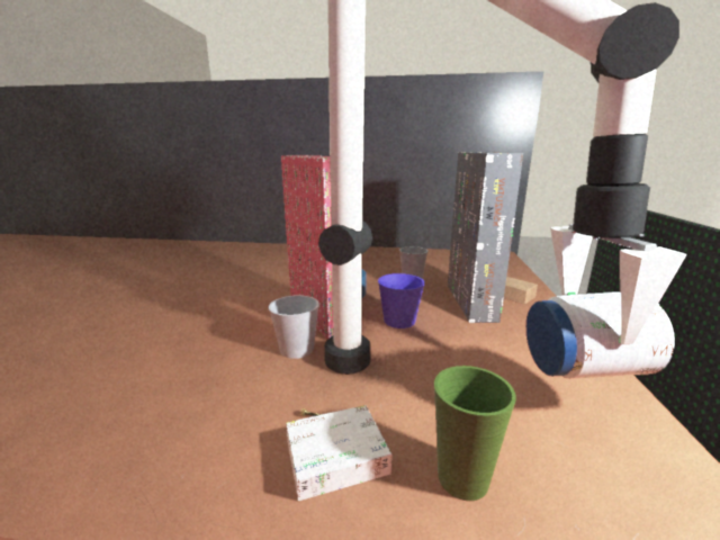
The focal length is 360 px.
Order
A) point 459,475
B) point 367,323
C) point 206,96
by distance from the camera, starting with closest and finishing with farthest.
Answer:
point 459,475 < point 367,323 < point 206,96

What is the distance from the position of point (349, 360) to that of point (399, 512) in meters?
0.212

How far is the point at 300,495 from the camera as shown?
13.05 inches

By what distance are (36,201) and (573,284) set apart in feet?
5.595

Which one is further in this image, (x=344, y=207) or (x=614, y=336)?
(x=344, y=207)

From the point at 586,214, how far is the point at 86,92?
146.3 cm

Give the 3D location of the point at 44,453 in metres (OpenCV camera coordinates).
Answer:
(-0.338, 0.197, 0.385)

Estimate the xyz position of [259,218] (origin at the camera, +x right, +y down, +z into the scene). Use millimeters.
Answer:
(-340, -173, 1215)

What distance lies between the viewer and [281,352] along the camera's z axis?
566 mm

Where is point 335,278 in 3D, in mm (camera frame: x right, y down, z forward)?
(-33, 11, 490)

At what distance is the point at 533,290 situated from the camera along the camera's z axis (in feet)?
2.519

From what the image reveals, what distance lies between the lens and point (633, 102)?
0.310 metres

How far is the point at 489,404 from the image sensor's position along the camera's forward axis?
347 millimetres

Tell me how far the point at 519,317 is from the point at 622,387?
0.219 meters

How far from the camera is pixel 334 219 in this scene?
465 millimetres

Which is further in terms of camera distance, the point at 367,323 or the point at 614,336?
the point at 367,323

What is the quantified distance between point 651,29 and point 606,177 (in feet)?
0.377

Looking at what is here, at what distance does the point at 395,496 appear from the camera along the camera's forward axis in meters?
0.337

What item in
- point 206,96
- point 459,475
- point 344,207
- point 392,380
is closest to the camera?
point 459,475

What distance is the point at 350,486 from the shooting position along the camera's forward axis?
34.8 centimetres

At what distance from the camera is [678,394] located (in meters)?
0.753

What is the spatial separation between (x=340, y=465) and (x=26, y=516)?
280 mm
